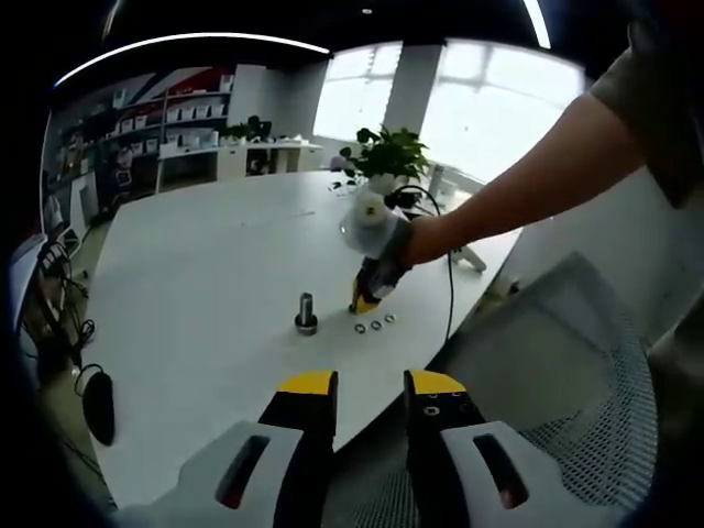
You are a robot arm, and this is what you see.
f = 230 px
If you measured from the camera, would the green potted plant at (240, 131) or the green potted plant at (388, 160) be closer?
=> green potted plant at (388, 160)
